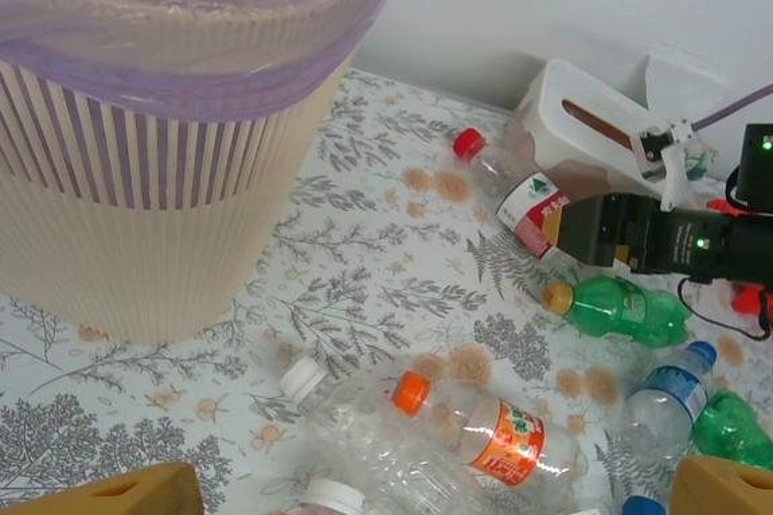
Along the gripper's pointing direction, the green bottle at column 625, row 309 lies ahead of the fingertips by 37.4 centimetres.
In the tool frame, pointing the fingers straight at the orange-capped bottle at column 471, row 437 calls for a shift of 3.0 centimetres right and 19.8 centimetres down.
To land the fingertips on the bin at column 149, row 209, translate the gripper 11.1 centimetres left, 1.2 centimetres up and 13.0 centimetres forward.
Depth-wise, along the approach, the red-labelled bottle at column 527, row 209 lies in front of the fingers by 42.0 centimetres.
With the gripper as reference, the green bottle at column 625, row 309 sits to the right.
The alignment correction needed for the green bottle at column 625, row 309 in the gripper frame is 18.3 centimetres right and 15.9 centimetres down.
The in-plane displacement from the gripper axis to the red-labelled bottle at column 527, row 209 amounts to 9.2 centimetres right and 7.5 centimetres down.
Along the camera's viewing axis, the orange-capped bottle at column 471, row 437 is 39.6 centimetres out.
